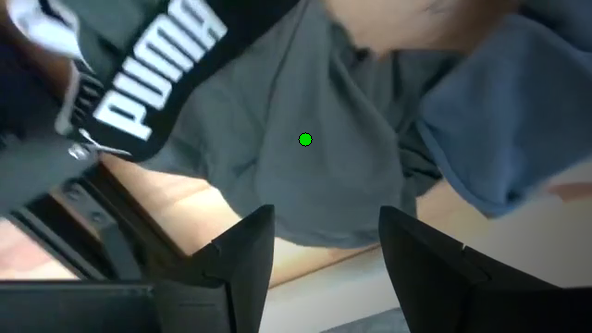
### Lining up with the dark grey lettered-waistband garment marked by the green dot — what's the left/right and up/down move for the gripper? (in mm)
left 6, up 17

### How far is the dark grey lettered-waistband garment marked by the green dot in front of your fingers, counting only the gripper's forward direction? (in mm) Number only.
53

